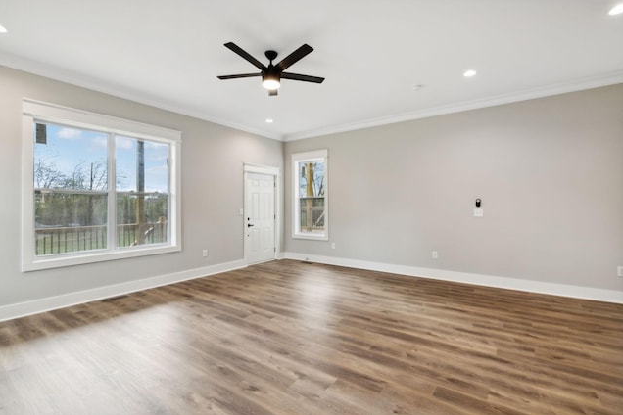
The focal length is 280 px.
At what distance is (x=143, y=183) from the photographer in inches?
174

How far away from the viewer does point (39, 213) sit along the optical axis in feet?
11.2

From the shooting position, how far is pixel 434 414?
5.55 ft

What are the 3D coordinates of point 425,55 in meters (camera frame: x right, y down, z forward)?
(1.28, -1.70, 3.11)

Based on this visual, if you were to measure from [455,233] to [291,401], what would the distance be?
13.0 ft

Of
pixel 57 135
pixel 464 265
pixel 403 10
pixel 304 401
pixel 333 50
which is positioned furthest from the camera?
pixel 464 265

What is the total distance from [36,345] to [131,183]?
239 cm

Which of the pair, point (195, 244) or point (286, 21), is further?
point (195, 244)

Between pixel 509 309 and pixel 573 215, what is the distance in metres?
1.72

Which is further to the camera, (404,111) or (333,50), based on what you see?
(404,111)

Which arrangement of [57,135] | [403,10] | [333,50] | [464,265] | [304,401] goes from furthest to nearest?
[464,265] > [57,135] > [333,50] > [403,10] > [304,401]

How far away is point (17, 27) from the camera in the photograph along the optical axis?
103 inches

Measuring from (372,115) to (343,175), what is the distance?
4.49 ft

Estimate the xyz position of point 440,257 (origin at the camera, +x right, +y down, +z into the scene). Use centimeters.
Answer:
(224, 87, 484)

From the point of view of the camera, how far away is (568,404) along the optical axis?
1766mm

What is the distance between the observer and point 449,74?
358cm

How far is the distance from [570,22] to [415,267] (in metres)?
3.79

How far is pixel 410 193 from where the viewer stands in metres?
5.13

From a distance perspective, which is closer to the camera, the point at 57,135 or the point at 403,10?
the point at 403,10

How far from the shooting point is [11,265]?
316cm

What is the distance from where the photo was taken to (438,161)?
4865 millimetres

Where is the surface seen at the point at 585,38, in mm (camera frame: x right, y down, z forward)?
(2747, -1696, 2790)

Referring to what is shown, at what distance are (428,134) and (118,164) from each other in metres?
5.05
